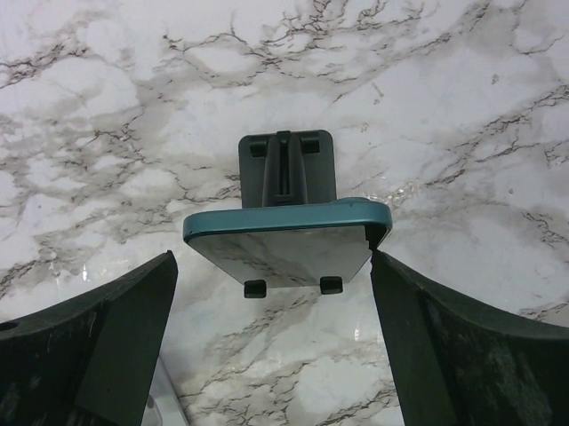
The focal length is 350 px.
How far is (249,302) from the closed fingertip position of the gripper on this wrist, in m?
0.131

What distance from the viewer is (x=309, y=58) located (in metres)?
0.265

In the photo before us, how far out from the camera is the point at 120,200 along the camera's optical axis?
0.896ft

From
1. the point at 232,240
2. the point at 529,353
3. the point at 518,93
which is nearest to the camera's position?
the point at 529,353

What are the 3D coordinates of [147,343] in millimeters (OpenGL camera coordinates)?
(-48, -45, -119)

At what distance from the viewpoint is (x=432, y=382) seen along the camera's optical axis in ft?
0.281

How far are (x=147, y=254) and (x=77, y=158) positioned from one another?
0.310ft

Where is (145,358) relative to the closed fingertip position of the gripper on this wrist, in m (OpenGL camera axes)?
(-0.042, -0.029, 0.031)

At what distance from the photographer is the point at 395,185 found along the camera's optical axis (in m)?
0.263

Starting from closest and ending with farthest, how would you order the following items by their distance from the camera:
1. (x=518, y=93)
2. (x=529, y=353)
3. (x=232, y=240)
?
(x=529, y=353)
(x=232, y=240)
(x=518, y=93)

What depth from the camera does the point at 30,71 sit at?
0.276 m

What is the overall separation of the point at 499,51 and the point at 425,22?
0.194ft

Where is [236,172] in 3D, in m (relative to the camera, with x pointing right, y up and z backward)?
(-0.038, 0.033, -0.269)

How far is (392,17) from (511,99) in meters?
0.109

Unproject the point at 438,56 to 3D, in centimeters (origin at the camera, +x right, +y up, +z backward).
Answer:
(11.4, 12.0, -26.0)

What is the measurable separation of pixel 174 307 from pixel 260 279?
10.5 centimetres

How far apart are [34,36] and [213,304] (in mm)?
257

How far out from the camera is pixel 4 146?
277mm

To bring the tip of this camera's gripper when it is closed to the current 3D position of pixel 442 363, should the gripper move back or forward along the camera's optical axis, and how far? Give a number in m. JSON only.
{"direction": "back", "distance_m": 0.069}

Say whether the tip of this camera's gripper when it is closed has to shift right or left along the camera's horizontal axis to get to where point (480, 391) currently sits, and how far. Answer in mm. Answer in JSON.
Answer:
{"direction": "right", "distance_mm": 42}

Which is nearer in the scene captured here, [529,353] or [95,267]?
[529,353]

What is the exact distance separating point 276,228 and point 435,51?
0.747 feet

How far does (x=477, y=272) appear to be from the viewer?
0.854 ft

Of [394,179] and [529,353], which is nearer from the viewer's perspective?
[529,353]

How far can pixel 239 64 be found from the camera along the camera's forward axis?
0.268 m

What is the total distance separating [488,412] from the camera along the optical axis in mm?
66
